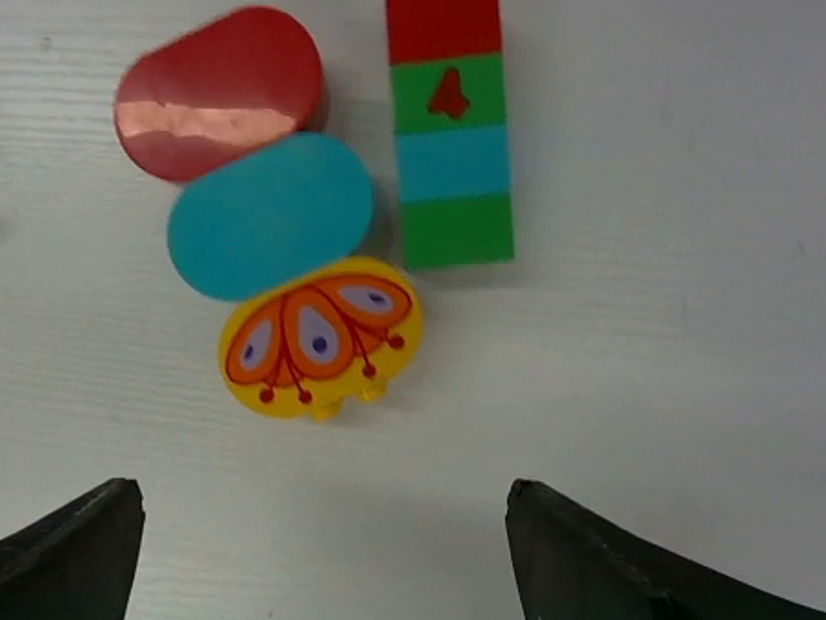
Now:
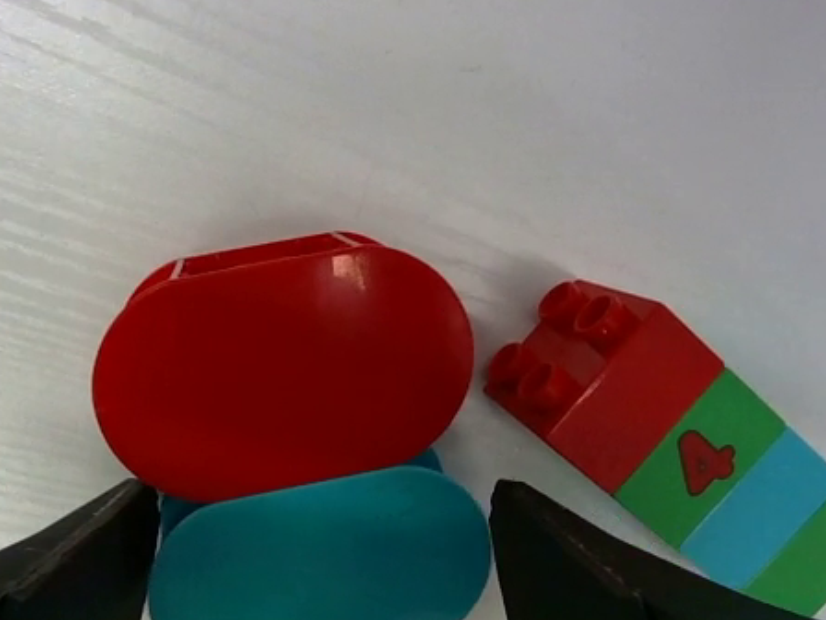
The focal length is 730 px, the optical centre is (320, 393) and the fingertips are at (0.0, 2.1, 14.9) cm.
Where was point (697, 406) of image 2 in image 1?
[470, 59]
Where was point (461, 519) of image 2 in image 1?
[345, 160]
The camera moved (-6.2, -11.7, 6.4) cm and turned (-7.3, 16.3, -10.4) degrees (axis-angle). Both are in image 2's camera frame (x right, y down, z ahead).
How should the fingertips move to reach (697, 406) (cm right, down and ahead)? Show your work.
Match in image 1: (470, 59)
Lens distortion: small
With the camera's turn undone = (470, 59) rotated by (7.3, -16.3, 10.4) degrees = (332, -33)
Disparity in y = -33 - 406 = -439 px
Pixels from centre = -33 - 393 = -426 px
Depth = (focal length * move down - pixels from centre * move ahead) / disparity = (730 * (-11.7) - (-426) * 6.4) / (-439) = (-8541 - (-2726.4)) / (-439) = -5814.6 / (-439) = 13.2 cm
Right of the camera = (x - centre x) * depth / focal length = (697 - 320) * 13.2 / 730 = 6.8 cm
Down from the camera = (y - centre y) * depth / focal length = (406 - 393) * 13.2 / 730 = 0.2 cm
Offset = (right, down, depth) - fingertips = (6.8, 0.2, 13.2) - (0.0, 2.1, 14.9) = (6.8, -1.9, -1.7) cm
Would the fingertips close on that exact spot? no
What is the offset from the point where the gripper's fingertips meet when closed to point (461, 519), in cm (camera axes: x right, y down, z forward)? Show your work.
Match in image 1: (345, 160)
Lens distortion: small
With the camera's turn undone = (345, 160) rotated by (7.3, -16.3, 10.4) degrees = (185, 35)
Disparity in y = 35 - 519 = -484 px
Pixels from centre = 35 - 393 = -358 px
Depth = (focal length * move down - pixels from centre * move ahead) / disparity = (730 * (-11.7) - (-358) * 6.4) / (-484) = (-8541 - (-2291.2)) / (-484) = -6249.8 / (-484) = 12.9 cm
Right of the camera = (x - centre x) * depth / focal length = (461 - 320) * 12.9 / 730 = 2.5 cm
Down from the camera = (y - centre y) * depth / focal length = (519 - 393) * 12.9 / 730 = 2.2 cm
Offset = (right, down, depth) - fingertips = (2.5, 2.2, 12.9) - (0.0, 2.1, 14.9) = (2.5, 0.1, -2.0) cm
Would the fingertips close on that exact spot? maybe
